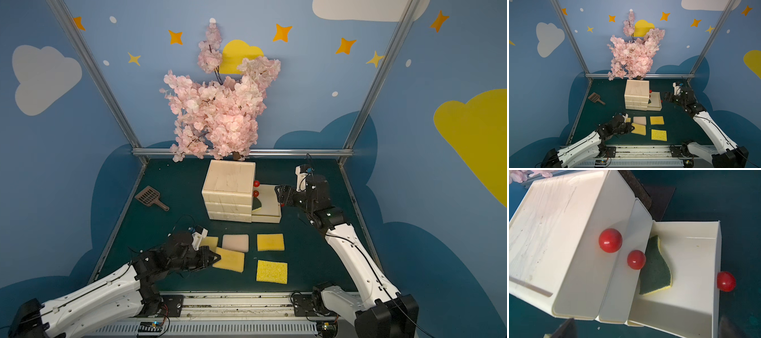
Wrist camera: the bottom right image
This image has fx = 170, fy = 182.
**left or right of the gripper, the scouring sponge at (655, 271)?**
Relative to my fingers, the scouring sponge at (655, 271) is on my right.

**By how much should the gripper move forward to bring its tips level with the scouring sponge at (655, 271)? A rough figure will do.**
Looking down the gripper's axis, the fingertips are behind the scouring sponge at (655, 271) by 9 in.

